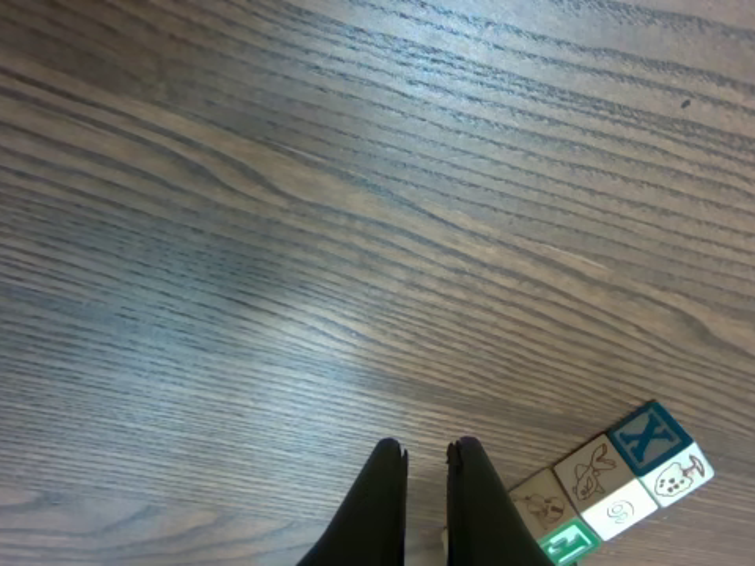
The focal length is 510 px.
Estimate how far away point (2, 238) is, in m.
0.156
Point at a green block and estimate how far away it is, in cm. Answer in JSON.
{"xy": [570, 543], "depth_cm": 23.8}
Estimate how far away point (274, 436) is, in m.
0.211
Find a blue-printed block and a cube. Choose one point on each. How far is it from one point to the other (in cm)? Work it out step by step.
Blue-printed block: pixel (650, 439), depth: about 23.5 cm
Cube: pixel (609, 496), depth: about 23.0 cm
Offset in the image plane: about 3.2 cm
Depth offset = 23.5 - 23.0 = 0.5 cm
Distance = sqrt(offset in the image plane^2 + depth offset^2) = sqrt(3.2^2 + 0.5^2) = 3.2 cm
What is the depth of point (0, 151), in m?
0.146
